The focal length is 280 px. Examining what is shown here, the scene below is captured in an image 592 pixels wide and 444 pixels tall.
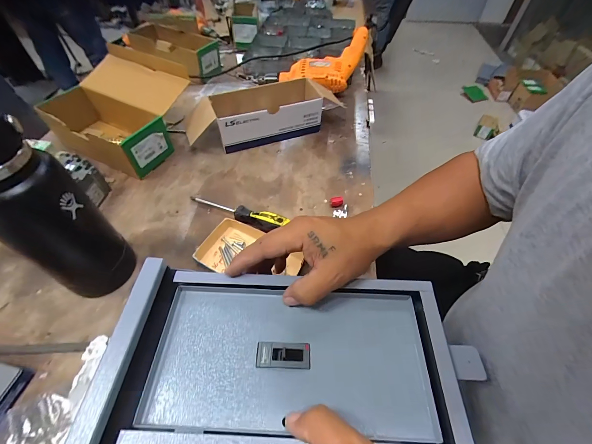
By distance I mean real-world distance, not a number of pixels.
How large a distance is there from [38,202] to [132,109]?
0.334 metres

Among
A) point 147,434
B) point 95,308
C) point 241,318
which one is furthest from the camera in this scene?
point 95,308

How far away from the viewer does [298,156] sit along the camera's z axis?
1.900 ft

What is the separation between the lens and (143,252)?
436 millimetres

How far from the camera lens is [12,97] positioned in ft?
5.998

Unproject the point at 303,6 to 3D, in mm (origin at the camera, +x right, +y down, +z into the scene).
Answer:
(30, -845, 1088)

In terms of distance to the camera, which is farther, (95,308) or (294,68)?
(294,68)

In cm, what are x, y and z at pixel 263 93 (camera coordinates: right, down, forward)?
(-7.1, -28.2, 61.0)

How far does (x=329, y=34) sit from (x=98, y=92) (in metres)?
0.675

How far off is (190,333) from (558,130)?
0.385 m

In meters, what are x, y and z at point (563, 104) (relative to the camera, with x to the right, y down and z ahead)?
(0.234, -0.103, 0.244)

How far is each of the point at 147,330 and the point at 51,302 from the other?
0.704ft

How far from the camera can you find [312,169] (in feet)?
1.825

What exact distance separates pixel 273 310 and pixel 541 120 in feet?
1.058

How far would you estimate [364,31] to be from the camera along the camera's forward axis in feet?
2.431

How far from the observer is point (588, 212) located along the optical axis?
0.195 meters

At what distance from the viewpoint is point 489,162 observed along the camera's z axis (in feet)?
1.107

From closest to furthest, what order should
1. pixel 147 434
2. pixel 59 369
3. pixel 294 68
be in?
pixel 147 434 → pixel 59 369 → pixel 294 68

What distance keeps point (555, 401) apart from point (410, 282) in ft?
0.439

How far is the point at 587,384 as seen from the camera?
190 mm

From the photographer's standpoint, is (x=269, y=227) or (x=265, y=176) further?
(x=265, y=176)

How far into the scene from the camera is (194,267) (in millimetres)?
419

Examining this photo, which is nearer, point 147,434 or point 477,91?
point 147,434
